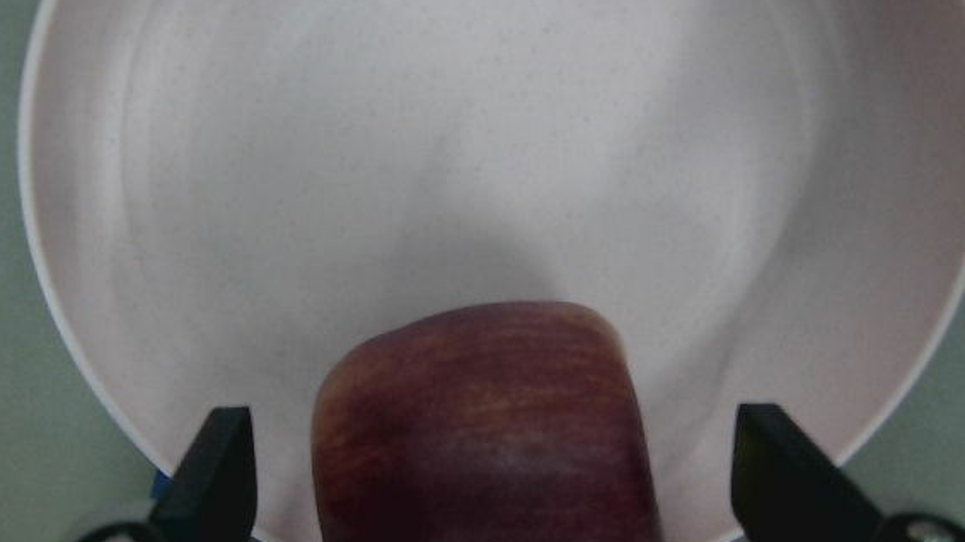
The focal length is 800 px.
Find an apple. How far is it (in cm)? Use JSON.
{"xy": [490, 510], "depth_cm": 13.0}
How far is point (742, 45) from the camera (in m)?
0.171
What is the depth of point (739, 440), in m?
0.142
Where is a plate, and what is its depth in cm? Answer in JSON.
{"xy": [364, 80], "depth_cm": 17.7}
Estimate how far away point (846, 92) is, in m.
0.169
